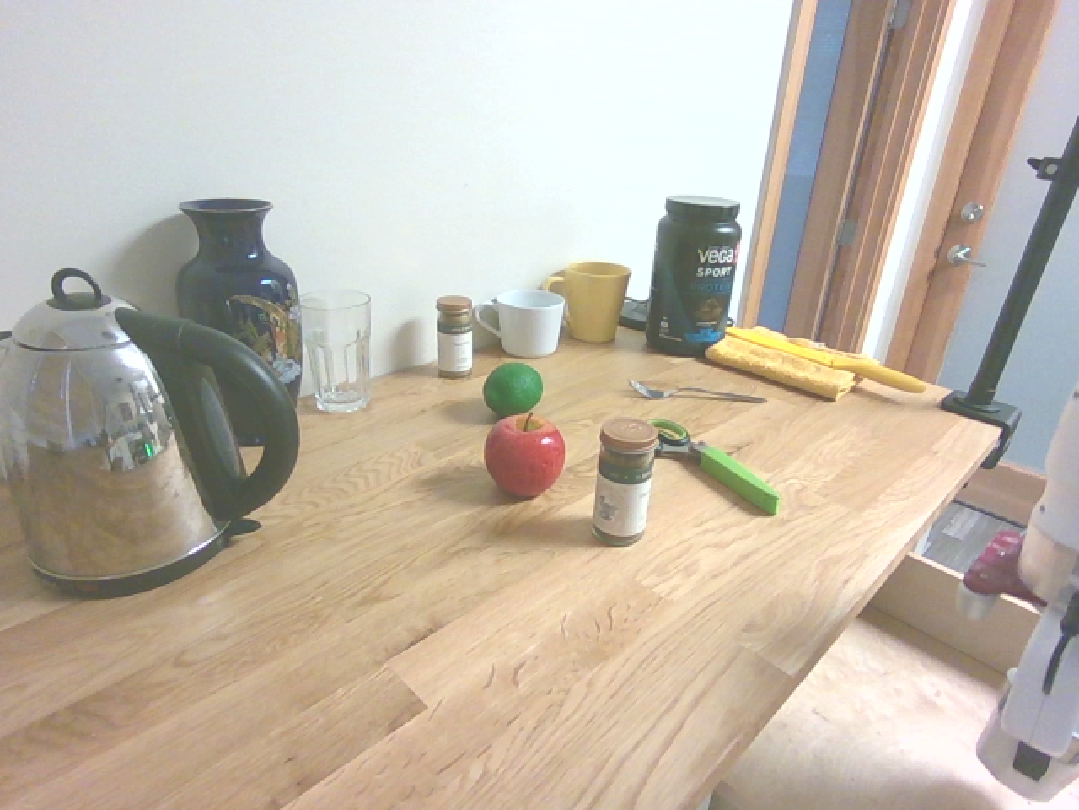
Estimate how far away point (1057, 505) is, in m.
0.453
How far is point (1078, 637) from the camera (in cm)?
43.3
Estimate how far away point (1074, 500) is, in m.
0.439
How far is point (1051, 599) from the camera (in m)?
0.460
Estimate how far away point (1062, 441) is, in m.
0.445
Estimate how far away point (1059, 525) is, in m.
0.451
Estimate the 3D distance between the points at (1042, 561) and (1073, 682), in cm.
8.3
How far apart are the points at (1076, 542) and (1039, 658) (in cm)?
8.1
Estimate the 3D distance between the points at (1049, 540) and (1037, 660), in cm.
8.3
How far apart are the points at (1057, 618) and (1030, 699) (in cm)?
6.0
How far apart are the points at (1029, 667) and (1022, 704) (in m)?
0.027
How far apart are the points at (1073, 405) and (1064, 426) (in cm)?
1.5
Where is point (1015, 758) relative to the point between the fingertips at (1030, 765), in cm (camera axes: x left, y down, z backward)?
1.3, -0.6, 0.1
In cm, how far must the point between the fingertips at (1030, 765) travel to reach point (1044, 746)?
14.4
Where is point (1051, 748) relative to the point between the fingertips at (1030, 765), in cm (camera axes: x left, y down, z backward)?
6.7, -7.0, 10.8
